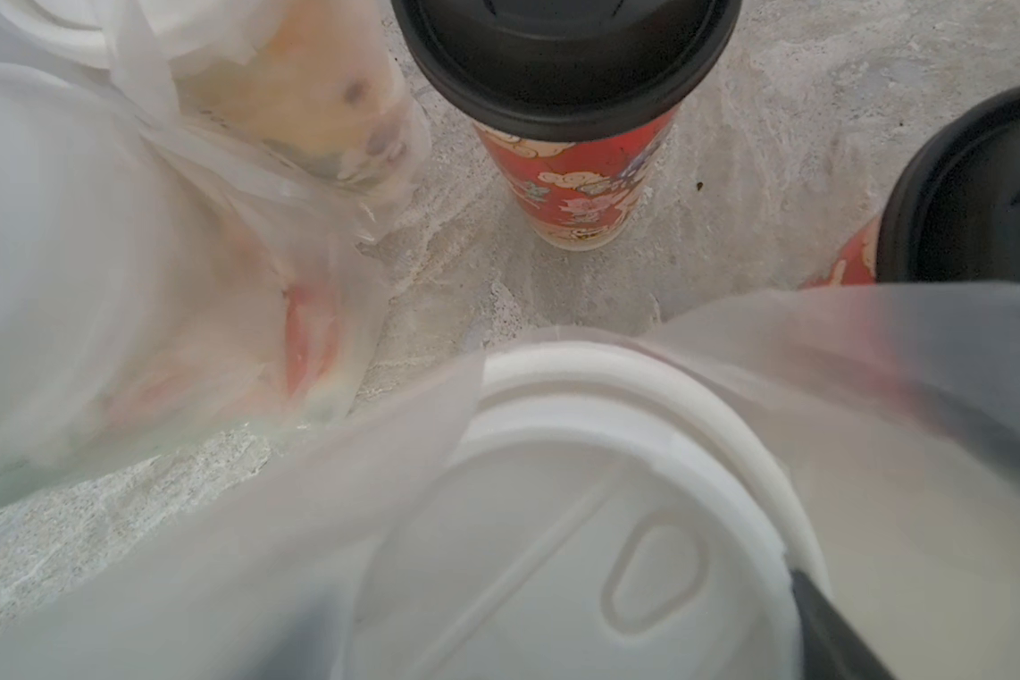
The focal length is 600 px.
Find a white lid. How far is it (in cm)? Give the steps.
Position in the image: (571, 650)
Edges: (368, 570), (788, 570)
Size in pixels = 788 - 368 = 420 px
Physical size ~ 6.1 cm
Distance = focal length * physical size / size in pixels = 600 * 6.1 / 420 = 8.7 cm
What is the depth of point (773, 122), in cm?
32.3
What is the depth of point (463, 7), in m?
0.136
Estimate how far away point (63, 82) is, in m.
0.147
